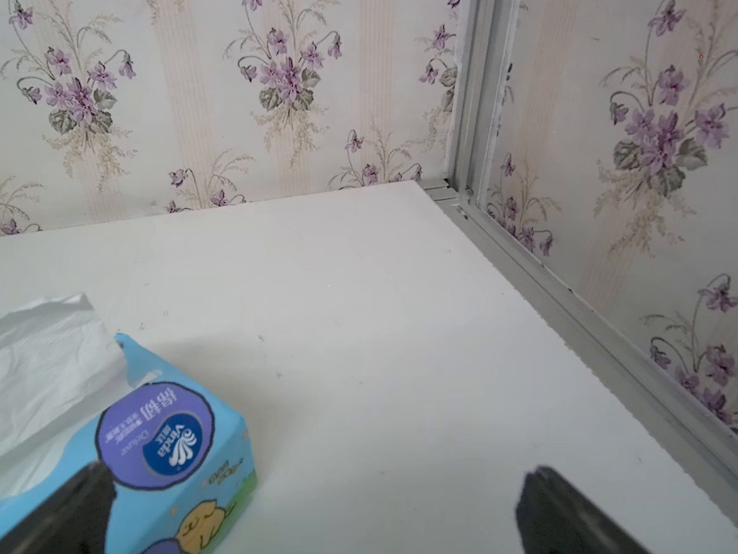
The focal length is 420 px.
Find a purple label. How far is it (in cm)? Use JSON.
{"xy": [155, 429], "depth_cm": 17.7}
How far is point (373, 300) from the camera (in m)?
0.338
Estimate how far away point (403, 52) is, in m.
0.502
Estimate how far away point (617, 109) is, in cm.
35.4
